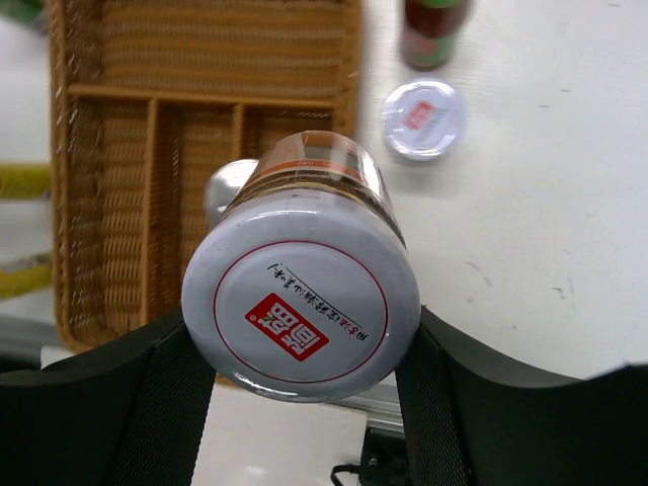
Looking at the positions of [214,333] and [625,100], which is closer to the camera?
[214,333]

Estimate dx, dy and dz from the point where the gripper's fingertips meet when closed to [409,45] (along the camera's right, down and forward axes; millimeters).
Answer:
(77, -185, 175)

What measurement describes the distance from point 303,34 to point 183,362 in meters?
0.363

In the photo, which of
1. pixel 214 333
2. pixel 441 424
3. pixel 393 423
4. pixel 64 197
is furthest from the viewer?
pixel 393 423

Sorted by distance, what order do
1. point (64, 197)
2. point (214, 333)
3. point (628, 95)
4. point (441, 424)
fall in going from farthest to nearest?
point (64, 197) → point (628, 95) → point (214, 333) → point (441, 424)

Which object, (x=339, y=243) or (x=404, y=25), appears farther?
(x=404, y=25)

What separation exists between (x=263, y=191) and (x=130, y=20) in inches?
16.45

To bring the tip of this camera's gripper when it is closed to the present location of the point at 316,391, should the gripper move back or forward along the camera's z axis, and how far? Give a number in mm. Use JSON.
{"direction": "back", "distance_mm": 37}

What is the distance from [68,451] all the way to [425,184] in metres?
0.369

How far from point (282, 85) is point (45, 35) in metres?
0.277

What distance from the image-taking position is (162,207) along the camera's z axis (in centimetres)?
39.8

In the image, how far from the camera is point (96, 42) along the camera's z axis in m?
0.405

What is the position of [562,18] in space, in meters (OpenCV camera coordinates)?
(0.211, -0.205, 0.348)

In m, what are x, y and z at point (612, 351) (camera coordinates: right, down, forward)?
(0.281, 0.100, 0.383)

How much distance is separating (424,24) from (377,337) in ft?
0.851

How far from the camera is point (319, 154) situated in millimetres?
134

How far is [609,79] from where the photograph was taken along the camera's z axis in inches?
13.75

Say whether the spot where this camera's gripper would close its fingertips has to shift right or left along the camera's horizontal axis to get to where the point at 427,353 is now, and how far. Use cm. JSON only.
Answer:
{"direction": "right", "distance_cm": 3.1}

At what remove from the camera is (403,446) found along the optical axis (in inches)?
16.79

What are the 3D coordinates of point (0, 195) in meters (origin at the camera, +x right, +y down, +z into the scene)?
(-0.297, -0.049, 0.360)

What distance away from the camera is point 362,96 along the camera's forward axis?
0.386 meters

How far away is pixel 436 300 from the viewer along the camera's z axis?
0.404 meters

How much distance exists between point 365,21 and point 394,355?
1.196 feet

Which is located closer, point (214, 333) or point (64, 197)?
point (214, 333)

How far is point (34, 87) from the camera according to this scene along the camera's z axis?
44.1 centimetres

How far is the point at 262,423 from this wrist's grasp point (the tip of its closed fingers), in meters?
0.361

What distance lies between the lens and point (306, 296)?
0.320ft
